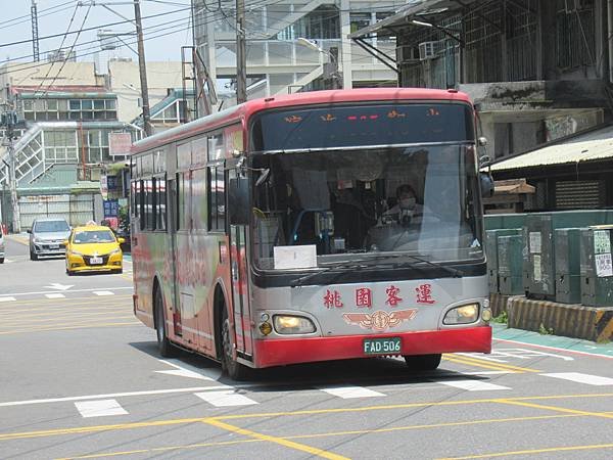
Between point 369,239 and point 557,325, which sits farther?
point 557,325

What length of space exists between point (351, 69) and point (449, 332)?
159 feet

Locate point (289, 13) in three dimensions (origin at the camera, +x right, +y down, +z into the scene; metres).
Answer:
(-0.78, -9.95, 59.78)

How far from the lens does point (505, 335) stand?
754 inches

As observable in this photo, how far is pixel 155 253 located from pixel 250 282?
18.8 feet

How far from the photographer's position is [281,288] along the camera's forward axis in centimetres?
1273

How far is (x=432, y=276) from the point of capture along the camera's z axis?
1293cm

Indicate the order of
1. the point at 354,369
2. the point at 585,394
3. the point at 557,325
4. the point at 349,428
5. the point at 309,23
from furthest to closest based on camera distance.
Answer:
the point at 309,23, the point at 557,325, the point at 354,369, the point at 585,394, the point at 349,428

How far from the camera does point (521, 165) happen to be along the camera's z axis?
2620cm

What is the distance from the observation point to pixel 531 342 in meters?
17.9

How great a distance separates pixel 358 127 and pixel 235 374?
10.3 ft

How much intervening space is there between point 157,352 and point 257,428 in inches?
340

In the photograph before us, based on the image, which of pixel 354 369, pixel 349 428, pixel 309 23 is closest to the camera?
pixel 349 428

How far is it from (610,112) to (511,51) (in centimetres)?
423

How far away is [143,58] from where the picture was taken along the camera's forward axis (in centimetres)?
5106

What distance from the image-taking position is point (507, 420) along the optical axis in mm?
10305

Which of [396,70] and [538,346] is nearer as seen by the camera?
[538,346]

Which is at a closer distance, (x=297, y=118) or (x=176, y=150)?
(x=297, y=118)

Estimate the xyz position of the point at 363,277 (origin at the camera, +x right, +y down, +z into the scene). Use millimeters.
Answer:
(559, 468, 12797)

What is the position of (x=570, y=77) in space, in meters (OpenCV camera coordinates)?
(5.78, -3.34, 28.42)

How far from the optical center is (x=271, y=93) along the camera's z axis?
197 feet

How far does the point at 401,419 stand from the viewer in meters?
10.6

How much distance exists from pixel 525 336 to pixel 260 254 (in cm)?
707
